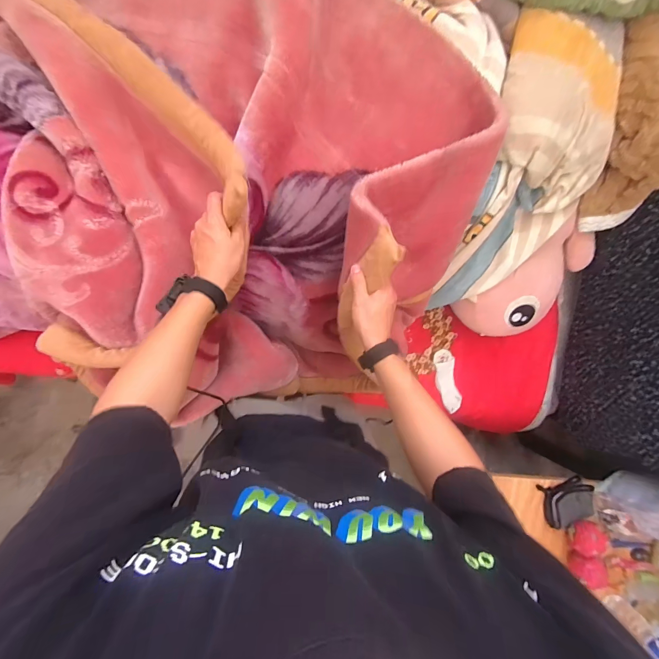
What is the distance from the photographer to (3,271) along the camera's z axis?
0.596 m

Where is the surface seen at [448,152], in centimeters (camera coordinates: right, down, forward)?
(18.4, -27.5, 51.7)

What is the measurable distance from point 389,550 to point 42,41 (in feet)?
2.762

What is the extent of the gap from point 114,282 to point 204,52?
406 mm

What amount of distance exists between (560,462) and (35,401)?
2104 mm

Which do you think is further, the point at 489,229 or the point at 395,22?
the point at 489,229

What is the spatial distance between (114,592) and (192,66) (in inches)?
27.16

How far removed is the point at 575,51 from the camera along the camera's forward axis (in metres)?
0.589

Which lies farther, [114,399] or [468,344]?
[468,344]

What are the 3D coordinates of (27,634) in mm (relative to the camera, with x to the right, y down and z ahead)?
(-141, 142, 155)

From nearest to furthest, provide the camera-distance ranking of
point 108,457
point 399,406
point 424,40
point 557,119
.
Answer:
point 108,457
point 399,406
point 424,40
point 557,119

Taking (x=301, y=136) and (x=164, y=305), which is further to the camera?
(x=301, y=136)

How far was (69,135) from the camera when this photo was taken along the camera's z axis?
20.83 inches

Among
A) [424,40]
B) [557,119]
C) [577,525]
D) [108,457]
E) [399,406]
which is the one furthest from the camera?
[577,525]

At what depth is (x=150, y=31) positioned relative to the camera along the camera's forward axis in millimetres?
557

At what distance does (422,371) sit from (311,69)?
76.7 cm

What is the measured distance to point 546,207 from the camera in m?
0.726

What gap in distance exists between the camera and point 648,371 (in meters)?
0.766

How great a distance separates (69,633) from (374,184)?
57.2 centimetres

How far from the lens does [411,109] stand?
530 mm

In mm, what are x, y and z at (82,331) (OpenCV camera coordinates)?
(-415, 3, 561)

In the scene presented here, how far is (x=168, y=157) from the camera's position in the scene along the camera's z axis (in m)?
0.557

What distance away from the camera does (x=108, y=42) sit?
54.0 centimetres
